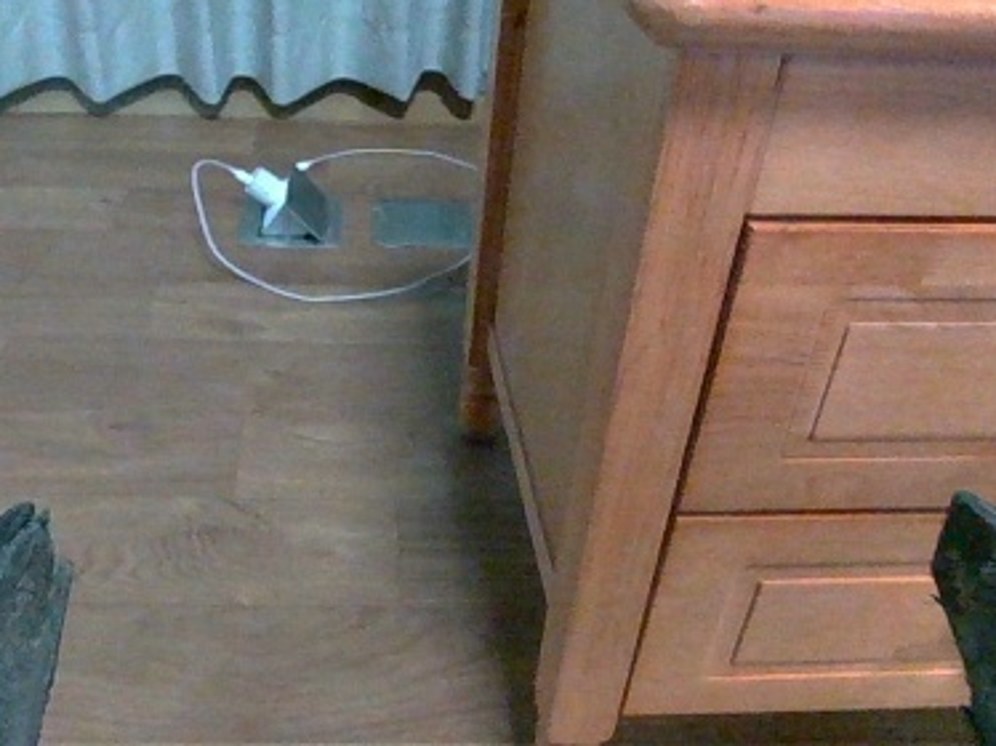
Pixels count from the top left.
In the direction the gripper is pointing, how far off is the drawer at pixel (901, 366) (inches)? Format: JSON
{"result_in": 11.7}
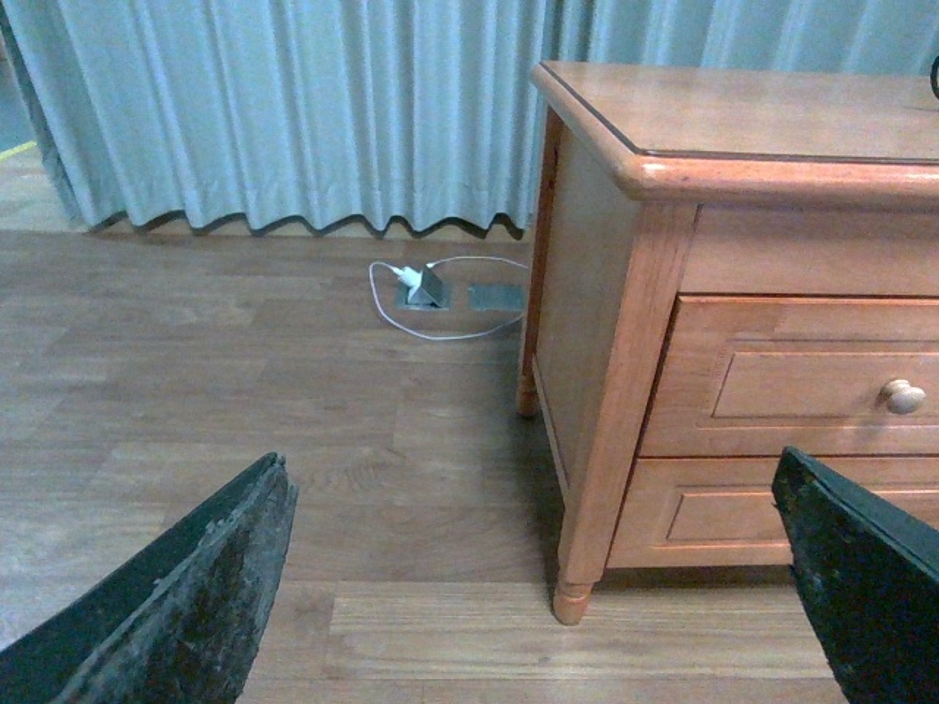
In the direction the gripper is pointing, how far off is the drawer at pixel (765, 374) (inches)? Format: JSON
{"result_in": 11.6}
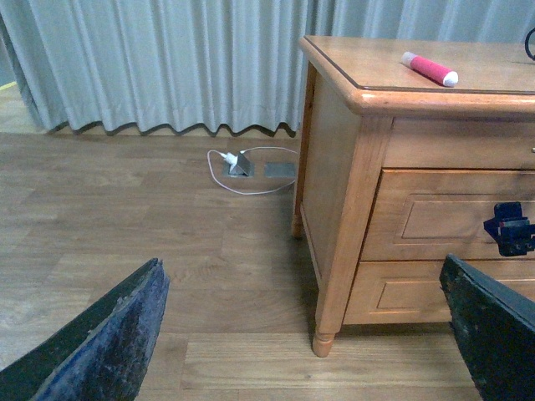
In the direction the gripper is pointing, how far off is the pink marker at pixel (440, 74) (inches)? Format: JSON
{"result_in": 11.7}
